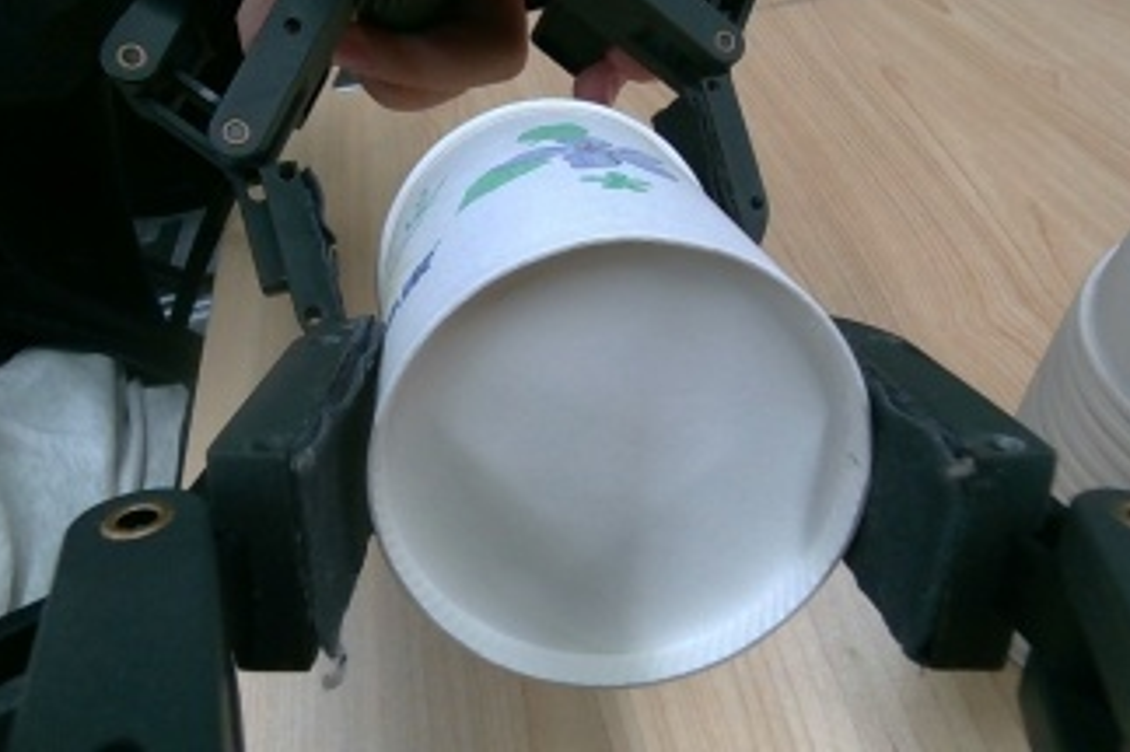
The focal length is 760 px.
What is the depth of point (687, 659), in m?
0.085
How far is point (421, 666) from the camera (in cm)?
22.8
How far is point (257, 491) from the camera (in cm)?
6.8
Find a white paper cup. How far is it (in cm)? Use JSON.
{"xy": [620, 463], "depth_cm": 8.2}
